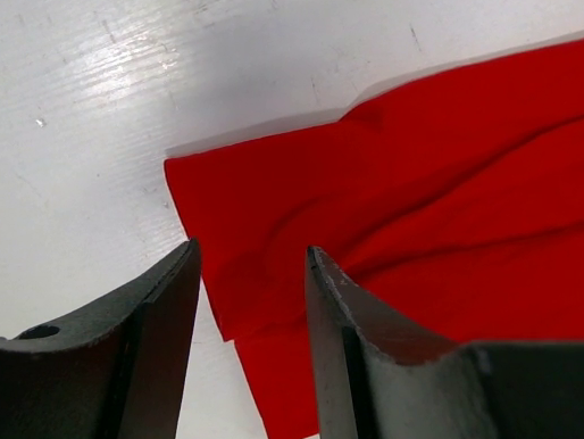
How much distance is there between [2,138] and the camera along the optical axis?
0.235 metres

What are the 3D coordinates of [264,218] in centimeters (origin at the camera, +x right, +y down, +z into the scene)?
(-1.7, 0.0, 27.0)

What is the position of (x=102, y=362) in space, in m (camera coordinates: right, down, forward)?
(-0.028, 0.021, 0.065)

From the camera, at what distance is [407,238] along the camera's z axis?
29.2cm

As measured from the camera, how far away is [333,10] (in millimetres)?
242

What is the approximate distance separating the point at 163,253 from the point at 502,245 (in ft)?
0.742

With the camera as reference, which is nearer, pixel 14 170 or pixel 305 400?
pixel 14 170

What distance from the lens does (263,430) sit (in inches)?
13.33

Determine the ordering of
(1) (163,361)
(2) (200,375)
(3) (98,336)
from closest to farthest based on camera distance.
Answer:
(3) (98,336) → (1) (163,361) → (2) (200,375)

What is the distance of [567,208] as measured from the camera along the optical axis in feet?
1.015

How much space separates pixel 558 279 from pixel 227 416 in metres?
0.260

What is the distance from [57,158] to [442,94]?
0.227 metres

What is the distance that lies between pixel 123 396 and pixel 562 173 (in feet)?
1.014

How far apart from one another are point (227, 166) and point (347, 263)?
0.323 ft

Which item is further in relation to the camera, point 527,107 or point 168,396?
point 527,107

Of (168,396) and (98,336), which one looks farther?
(168,396)

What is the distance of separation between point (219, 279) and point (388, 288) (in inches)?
4.38

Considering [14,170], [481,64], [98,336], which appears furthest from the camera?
[481,64]

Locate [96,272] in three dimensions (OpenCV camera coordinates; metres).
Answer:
(-0.122, 0.033, 0.271)

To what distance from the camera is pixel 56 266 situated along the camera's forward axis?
0.871 ft

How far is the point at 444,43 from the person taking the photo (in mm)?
260

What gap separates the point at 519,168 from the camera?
0.289m

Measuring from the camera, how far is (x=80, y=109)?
23.7cm
